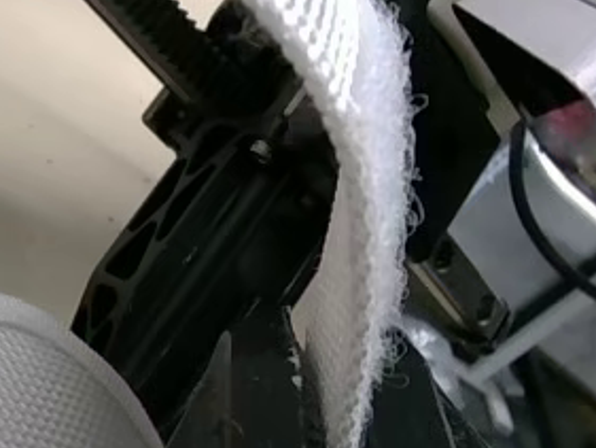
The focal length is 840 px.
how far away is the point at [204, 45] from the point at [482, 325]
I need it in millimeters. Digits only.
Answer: 72
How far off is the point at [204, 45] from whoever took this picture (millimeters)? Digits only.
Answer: 150
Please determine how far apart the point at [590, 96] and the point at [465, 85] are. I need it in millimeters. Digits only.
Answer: 49
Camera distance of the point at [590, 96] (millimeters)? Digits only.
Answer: 96
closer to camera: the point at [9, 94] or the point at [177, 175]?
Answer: point at [177, 175]
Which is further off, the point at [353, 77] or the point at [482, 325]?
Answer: point at [482, 325]
